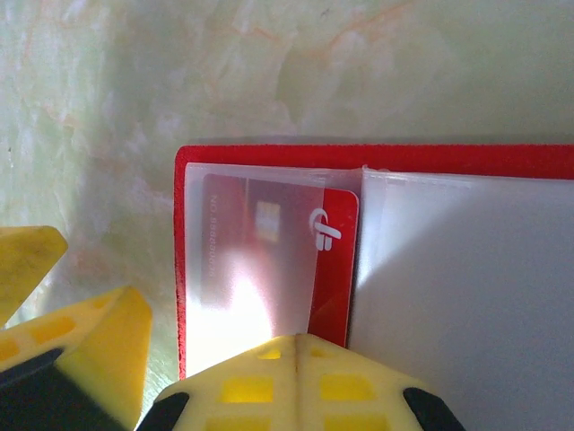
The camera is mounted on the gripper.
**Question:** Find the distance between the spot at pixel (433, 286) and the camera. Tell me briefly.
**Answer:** About 7.5 centimetres.

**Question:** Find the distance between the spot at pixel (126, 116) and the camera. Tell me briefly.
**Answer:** About 15.6 centimetres.

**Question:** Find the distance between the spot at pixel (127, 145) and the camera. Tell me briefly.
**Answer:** About 15.7 centimetres.

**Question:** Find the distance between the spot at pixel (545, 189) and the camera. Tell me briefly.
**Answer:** About 6.2 centimetres.

